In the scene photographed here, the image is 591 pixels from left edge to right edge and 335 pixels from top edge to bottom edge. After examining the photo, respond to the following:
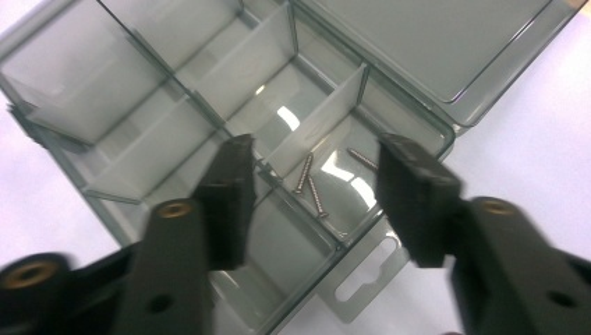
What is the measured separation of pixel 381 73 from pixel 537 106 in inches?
3.53

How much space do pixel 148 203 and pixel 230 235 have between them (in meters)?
0.114

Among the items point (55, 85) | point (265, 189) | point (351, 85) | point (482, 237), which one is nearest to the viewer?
point (482, 237)

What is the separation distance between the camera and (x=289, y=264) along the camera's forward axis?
155 millimetres

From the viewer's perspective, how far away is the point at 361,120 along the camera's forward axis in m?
0.167

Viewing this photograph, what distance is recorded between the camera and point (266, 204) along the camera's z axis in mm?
163

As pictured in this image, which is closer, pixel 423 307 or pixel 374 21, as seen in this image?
pixel 423 307

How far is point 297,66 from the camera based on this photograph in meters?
0.178

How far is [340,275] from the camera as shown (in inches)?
6.01

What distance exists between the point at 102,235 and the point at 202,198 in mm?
129

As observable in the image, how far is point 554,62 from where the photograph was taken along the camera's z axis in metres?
0.165

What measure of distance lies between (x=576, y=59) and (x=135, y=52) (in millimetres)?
236

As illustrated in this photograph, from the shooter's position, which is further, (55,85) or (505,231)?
(55,85)

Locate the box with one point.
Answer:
[160,110]

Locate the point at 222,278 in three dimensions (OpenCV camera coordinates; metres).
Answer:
(-0.038, 0.057, 0.156)

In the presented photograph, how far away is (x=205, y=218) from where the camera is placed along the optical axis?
0.246ft

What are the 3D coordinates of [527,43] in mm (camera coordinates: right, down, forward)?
(129, -68, 166)

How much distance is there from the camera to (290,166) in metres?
0.157
